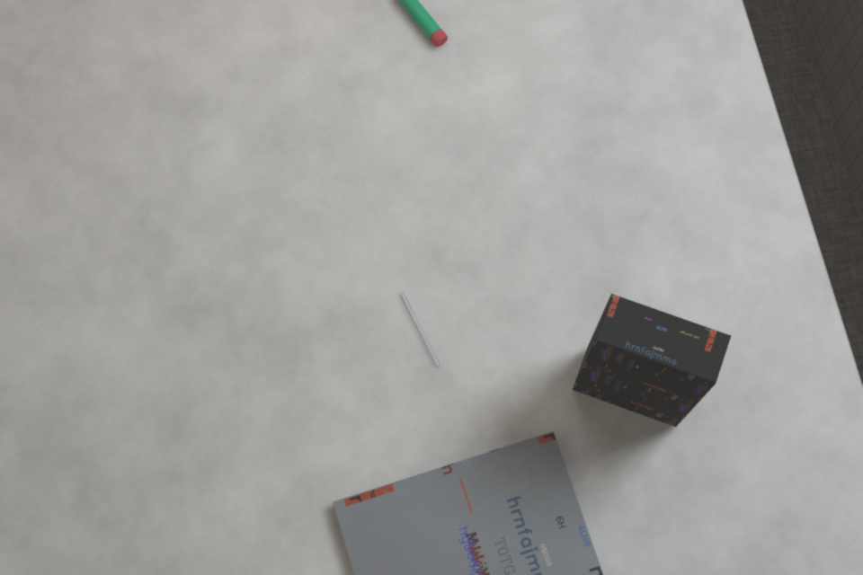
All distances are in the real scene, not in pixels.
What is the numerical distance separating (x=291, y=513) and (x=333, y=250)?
0.238 meters

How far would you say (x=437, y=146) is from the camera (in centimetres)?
132.7

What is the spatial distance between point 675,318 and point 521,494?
0.231m

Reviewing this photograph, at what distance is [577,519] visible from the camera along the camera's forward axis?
1222 millimetres

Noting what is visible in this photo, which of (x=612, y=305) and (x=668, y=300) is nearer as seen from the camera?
(x=612, y=305)

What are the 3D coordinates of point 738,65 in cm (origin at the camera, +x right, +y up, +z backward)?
(28.7, 20.8, -134.9)

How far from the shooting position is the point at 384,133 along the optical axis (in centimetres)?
133.1

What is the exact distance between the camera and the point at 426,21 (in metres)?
1.345

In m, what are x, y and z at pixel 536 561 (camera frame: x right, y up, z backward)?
(0.088, -0.231, -1.212)

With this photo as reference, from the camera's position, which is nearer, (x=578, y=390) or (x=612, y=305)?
(x=612, y=305)

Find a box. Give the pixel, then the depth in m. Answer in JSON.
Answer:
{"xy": [650, 361], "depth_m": 1.087}

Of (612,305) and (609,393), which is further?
(609,393)

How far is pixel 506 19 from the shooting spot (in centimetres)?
136.2

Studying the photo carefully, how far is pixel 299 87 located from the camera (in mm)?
1343

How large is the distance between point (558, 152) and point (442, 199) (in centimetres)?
11.6

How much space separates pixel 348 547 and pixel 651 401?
28.2 centimetres

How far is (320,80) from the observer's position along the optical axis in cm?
134.5

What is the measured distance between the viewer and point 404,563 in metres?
1.212
